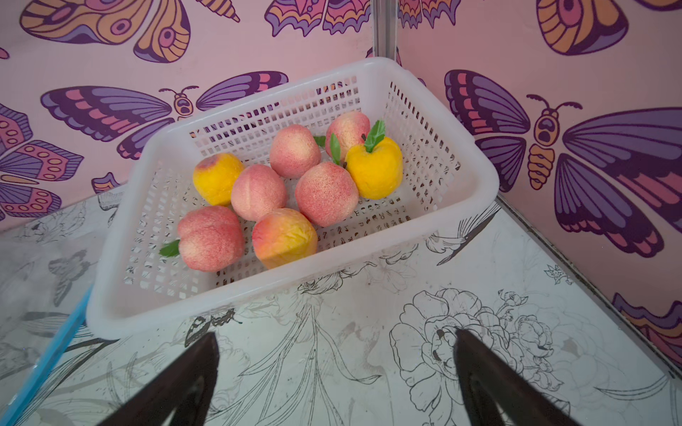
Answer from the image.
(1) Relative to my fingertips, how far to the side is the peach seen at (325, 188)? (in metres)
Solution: 0.012 to the left
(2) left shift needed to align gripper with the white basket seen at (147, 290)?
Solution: Yep.
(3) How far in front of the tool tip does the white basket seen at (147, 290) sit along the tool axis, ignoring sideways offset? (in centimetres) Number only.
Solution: 10.8
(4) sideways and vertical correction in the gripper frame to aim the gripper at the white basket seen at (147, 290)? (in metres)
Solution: 0.180 to the left and 0.079 down
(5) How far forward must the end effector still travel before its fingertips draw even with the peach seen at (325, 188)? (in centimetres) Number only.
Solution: 17.5
